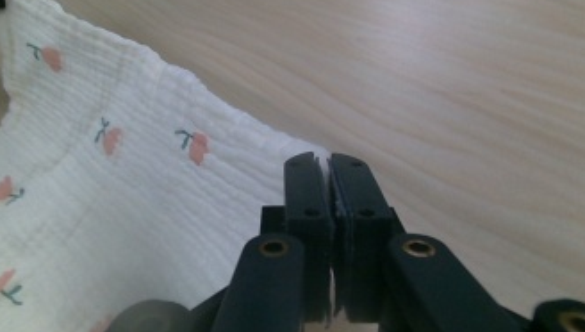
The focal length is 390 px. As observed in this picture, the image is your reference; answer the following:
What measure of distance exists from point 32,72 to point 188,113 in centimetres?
13.7

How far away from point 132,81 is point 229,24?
0.435ft

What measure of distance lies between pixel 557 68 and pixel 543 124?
0.141ft

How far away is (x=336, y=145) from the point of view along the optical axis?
0.213 meters

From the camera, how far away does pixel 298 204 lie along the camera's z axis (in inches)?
3.18

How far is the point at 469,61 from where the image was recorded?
0.229 metres

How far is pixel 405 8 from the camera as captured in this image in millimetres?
276

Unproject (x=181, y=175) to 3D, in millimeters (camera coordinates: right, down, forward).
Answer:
(-54, 5, 189)

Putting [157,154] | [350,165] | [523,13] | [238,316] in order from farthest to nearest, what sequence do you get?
[523,13], [157,154], [350,165], [238,316]

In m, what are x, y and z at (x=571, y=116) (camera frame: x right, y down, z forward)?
(0.137, -0.024, 0.190)

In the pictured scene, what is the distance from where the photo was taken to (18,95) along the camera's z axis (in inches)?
10.32

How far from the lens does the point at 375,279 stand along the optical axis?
0.252 feet

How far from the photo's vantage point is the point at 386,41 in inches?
10.14

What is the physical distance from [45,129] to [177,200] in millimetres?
129

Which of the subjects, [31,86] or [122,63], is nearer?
[122,63]

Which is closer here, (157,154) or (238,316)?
(238,316)

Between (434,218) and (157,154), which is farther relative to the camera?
(157,154)

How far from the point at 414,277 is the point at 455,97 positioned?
0.178 meters

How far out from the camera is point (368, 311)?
3.06 inches

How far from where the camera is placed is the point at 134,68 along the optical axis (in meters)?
0.209

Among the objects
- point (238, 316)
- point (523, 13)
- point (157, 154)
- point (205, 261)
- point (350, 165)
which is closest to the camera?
point (238, 316)

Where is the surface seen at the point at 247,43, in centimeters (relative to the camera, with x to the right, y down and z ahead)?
(-3.5, -9.3, 29.4)

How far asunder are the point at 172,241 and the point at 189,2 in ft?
0.849
